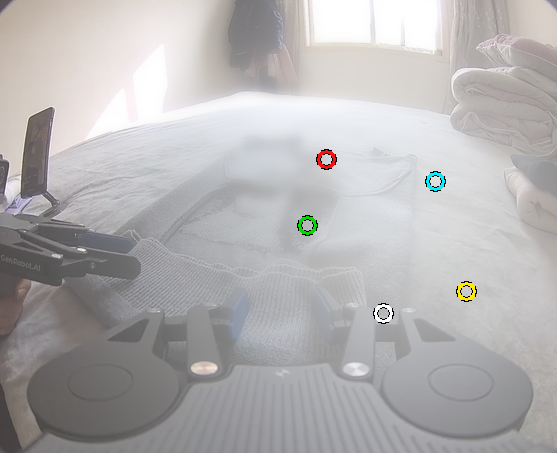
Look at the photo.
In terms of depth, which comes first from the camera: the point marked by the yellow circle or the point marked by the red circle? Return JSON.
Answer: {"value": "point marked by the yellow circle"}
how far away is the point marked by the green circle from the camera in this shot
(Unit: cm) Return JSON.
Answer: {"value_cm": 23.7}
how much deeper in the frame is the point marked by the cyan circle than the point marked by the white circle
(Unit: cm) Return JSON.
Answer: {"value_cm": 19.5}
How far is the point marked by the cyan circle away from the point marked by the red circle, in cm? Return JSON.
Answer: {"value_cm": 17.4}
